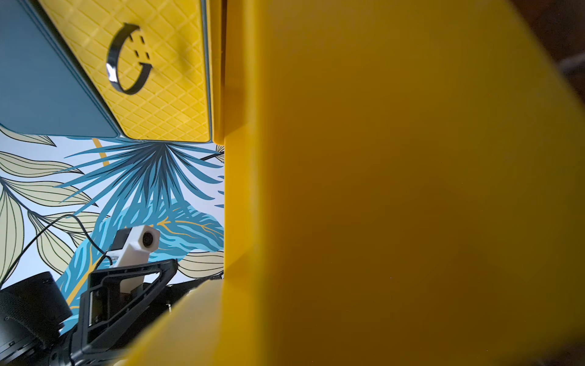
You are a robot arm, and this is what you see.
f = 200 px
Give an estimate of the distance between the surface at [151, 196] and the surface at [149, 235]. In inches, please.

Straight line: 15.9 inches.

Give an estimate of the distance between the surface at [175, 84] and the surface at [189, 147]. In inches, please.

Straight line: 25.1 inches.

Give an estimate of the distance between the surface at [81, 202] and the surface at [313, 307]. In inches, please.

Straight line: 30.1 inches.

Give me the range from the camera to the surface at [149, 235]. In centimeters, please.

Estimated at 29.2 centimeters.

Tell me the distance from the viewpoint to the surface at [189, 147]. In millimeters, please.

716 millimeters from the camera.

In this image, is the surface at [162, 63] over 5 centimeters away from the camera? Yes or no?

Yes

